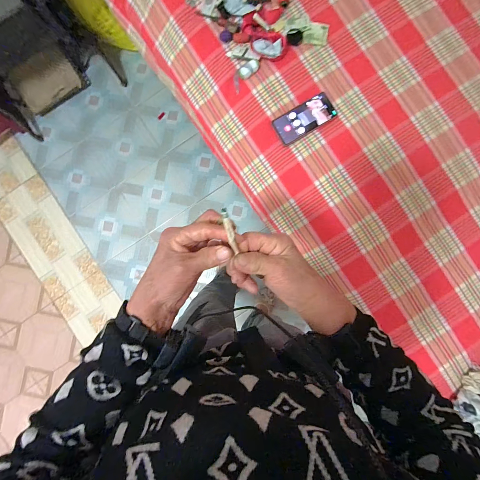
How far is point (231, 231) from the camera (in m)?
0.280
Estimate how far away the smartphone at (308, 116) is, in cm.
65.5
